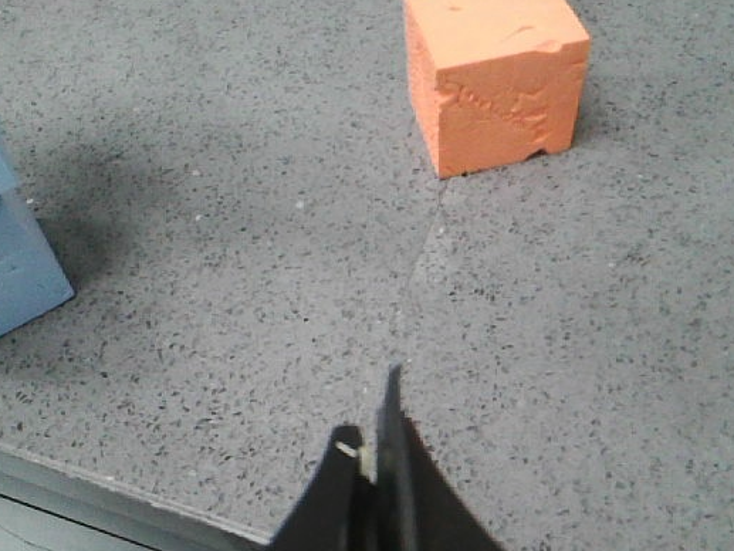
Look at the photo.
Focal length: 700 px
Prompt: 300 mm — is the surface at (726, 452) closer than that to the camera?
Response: yes

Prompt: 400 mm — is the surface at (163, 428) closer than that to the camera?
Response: yes

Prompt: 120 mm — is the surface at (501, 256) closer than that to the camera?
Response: no

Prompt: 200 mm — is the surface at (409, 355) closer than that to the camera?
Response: no

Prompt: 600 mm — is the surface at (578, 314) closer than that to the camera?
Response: yes

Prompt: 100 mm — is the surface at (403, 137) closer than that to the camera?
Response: no

